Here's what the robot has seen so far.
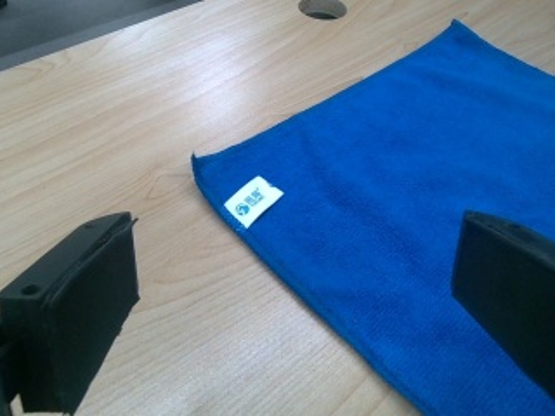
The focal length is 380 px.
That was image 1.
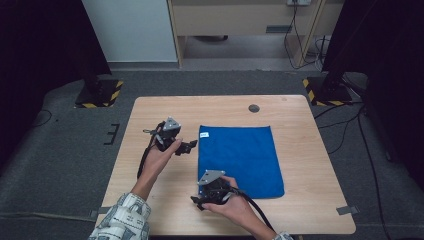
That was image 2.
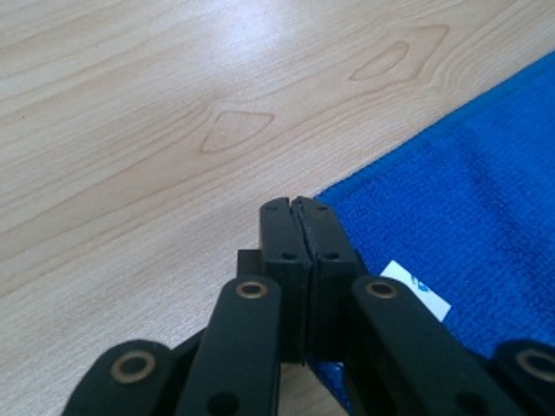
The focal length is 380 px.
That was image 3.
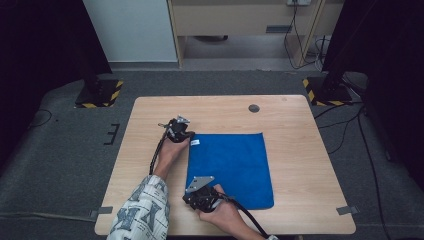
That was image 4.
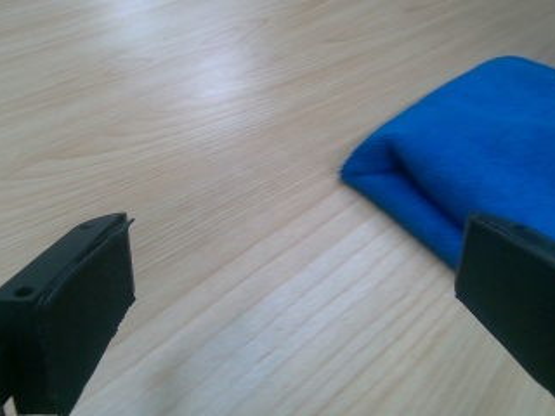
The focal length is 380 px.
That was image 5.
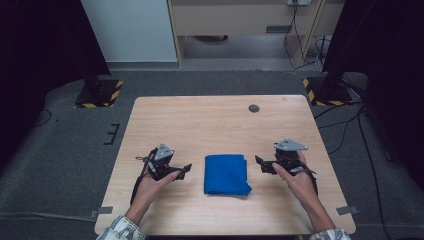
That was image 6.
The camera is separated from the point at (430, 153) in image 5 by 7 in.
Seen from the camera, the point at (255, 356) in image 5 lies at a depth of 5 in.
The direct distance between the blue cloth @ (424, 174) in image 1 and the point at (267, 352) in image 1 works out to 6 in.
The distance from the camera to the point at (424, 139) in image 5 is 7 in.
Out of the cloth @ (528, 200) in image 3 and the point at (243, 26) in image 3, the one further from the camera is the point at (243, 26) in image 3.
